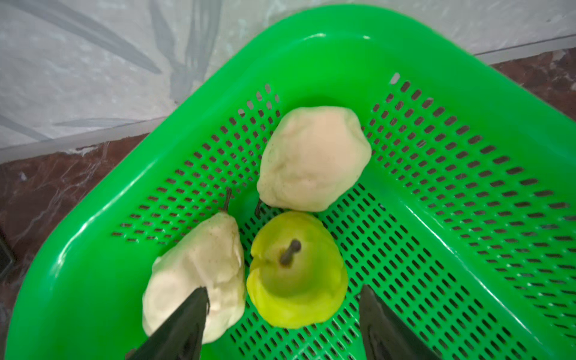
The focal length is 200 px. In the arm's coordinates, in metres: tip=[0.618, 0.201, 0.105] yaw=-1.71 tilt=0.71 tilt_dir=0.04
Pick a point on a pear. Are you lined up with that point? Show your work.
Pear: at (297, 283)
Spot straight below the gripper: (290, 281)
Gap right in the image: about 0.004 m
Gap up in the image: about 0.000 m
Image right, in the arm's axes = (cos(yaw), sin(yaw)) = (cos(-1.71), sin(-1.71)) = (-0.139, -0.990)
Image up, in the arm's axes = (-sin(yaw), cos(yaw)) = (0.990, -0.139)
Move = gap right * image right + gap up * image up = 0.004 * (-0.139, -0.990) + 0.000 * (0.990, -0.139) = (-0.001, -0.004) m
Goal = tip + move = (0.618, 0.201) + (-0.001, -0.004) = (0.617, 0.197) m
Length of the move = sqrt((-0.001)^2 + (-0.004)^2) = 0.004 m
Lined up (within 0.02 m)? 0.004 < 0.02, so yes
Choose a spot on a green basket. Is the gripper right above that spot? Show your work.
Green basket: at (451, 226)
Spot straight below the gripper: (290, 281)
Gap right in the image: about 0.119 m
Gap up in the image: about 0.033 m
Image right, in the arm's axes = (cos(yaw), sin(yaw)) = (cos(-1.71), sin(-1.71)) = (-0.139, -0.990)
Image up, in the arm's axes = (-sin(yaw), cos(yaw)) = (0.990, -0.139)
Move = gap right * image right + gap up * image up = 0.119 * (-0.139, -0.990) + 0.033 * (0.990, -0.139) = (0.016, -0.122) m
Goal = tip + move = (0.618, 0.201) + (0.016, -0.122) = (0.634, 0.079) m
Length of the move = sqrt(0.016^2 + (-0.122)^2) = 0.123 m
Lined up (within 0.02 m)? 0.123 >= 0.02, so no
